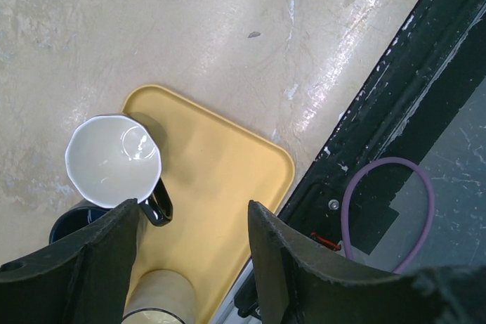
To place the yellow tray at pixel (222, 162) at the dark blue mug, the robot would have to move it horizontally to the left in the image.
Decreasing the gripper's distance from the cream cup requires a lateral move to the left.
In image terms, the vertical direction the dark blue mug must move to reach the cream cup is down.
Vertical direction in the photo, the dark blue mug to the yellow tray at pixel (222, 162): up.
